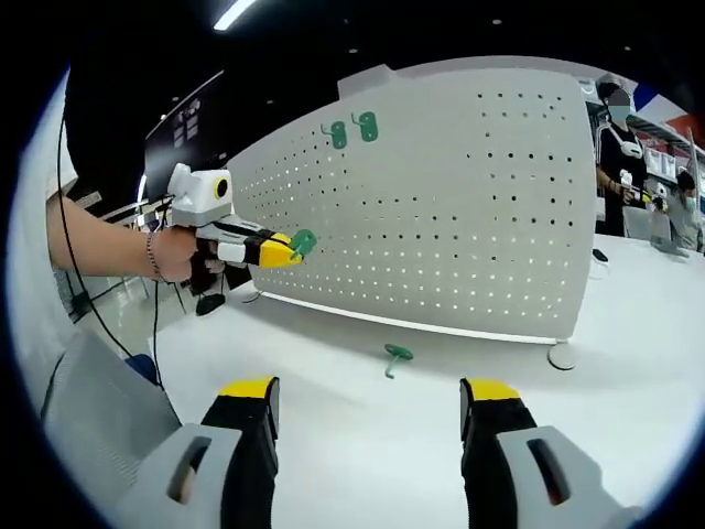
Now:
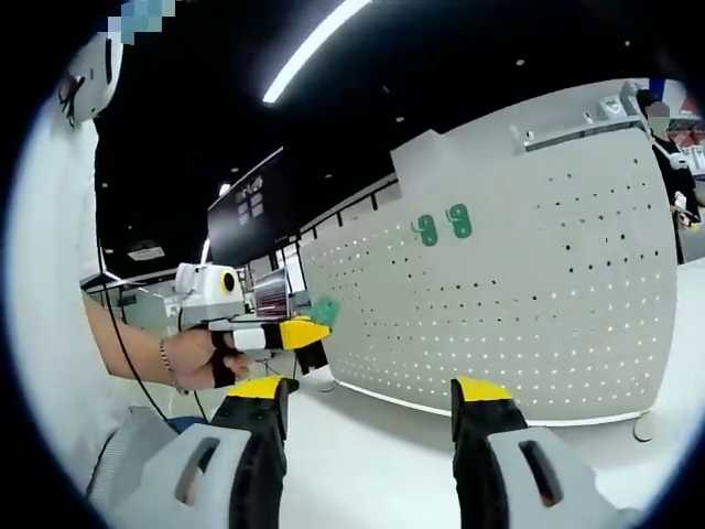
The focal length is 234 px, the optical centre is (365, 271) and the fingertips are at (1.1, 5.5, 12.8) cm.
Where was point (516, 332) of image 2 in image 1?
[434, 249]
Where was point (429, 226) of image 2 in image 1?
[339, 131]
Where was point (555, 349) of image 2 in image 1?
[474, 271]
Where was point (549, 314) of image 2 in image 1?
[468, 235]
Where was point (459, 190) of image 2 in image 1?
[373, 100]
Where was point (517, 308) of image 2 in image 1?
[435, 225]
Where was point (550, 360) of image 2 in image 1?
[468, 281]
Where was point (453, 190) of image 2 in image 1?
[367, 100]
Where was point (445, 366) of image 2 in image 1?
[365, 279]
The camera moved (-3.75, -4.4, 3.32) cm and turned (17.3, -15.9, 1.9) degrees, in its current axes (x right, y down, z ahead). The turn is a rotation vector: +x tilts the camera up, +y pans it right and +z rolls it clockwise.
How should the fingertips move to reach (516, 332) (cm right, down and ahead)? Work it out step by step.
In image 1: (434, 249)
Lens distortion: too large to triangulate
Depth by eye ≈ 24.5 cm
Right of the camera ≈ 19.2 cm
Down from the camera ≈ 7.8 cm
From the fingertips = (right, down, depth) − fingertips = (19.2, 7.8, 24.5) − (1.1, 5.5, 12.8) = (18.1, 2.3, 11.7) cm
If I closed now, would that point be between the fingertips? no
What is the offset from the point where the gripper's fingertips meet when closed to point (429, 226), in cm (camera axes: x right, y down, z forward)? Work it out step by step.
In image 1: (339, 131)
Lens distortion: too large to triangulate
Depth by eye ≈ 31.5 cm
Right of the camera ≈ 8.9 cm
Down from the camera ≈ -6.3 cm
From the fingertips = (right, down, depth) − fingertips = (8.9, -6.3, 31.5) − (1.1, 5.5, 12.8) = (7.8, -11.8, 18.7) cm
If I closed now, would that point be between the fingertips? no
